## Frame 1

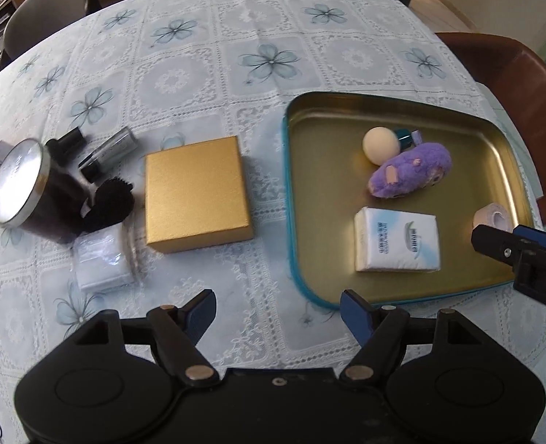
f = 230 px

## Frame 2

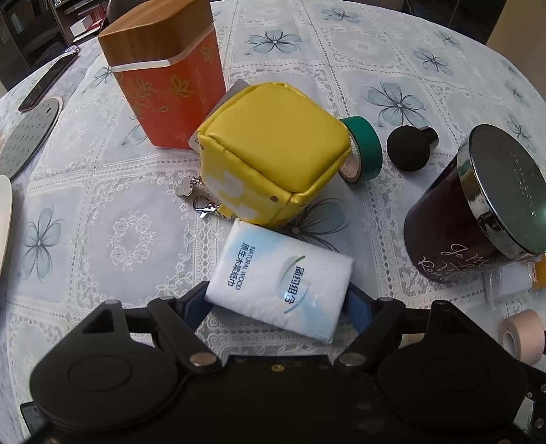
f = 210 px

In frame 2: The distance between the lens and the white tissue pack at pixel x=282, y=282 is 104 mm.
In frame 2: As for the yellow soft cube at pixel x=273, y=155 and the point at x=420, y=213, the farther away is the point at x=420, y=213.
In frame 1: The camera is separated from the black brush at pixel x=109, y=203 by 175 mm.
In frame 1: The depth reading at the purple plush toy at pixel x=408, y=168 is 194 mm.
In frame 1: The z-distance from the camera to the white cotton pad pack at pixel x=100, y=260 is 177 mm.
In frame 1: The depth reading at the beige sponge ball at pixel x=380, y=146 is 214 mm.
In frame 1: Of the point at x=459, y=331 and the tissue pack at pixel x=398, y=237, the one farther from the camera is the tissue pack at pixel x=398, y=237.
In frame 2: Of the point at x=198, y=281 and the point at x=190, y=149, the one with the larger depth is the point at x=190, y=149.
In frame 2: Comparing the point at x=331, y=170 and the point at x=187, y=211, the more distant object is the point at x=187, y=211.
